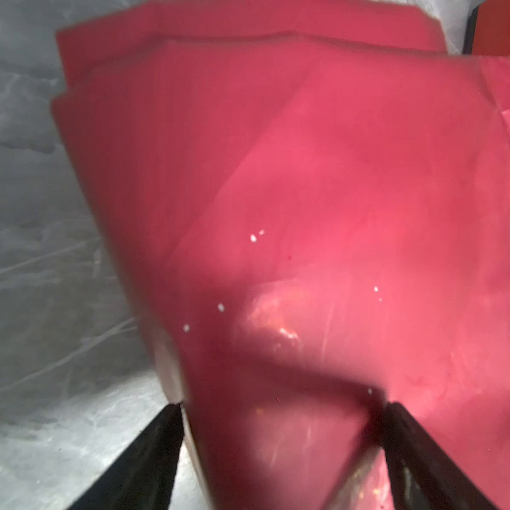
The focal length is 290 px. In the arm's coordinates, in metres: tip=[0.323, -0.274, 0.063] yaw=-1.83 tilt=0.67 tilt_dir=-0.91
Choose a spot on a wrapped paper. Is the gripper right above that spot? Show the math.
Wrapped paper: at (312, 199)
Spot straight below the gripper: (283, 421)
Error right in the picture ≈ -0.007 m (as if seen from straight overhead; perspective puts the point's pixel right of the landing spot)
Error up in the picture ≈ 0.062 m
Picture right, in the arm's axes = (cos(yaw), sin(yaw)) = (cos(-1.83), sin(-1.83)) = (-0.256, -0.967)
Picture up, in the arm's axes = (-sin(yaw), cos(yaw)) = (0.967, -0.256)
Move = error right × picture right + error up × picture up = -0.007 × (-0.256, -0.967) + 0.062 × (0.967, -0.256) = (0.062, -0.009) m
New position = tip + move = (0.323, -0.274) + (0.062, -0.009) = (0.385, -0.283) m
Length of the move = √(0.062² + (-0.009)²) = 0.063 m
Lined up (within 0.02 m)? 0.063 ≥ 0.02, so no
